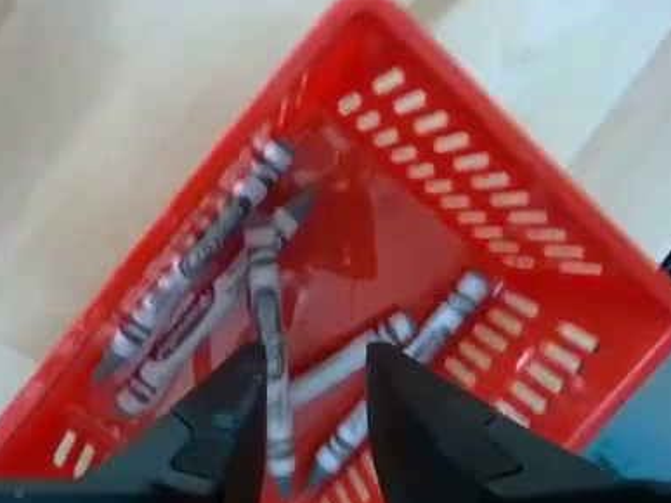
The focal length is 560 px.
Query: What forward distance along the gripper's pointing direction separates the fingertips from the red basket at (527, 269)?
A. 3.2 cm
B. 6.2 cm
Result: B
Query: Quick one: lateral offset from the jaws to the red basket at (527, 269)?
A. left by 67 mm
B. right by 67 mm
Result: B
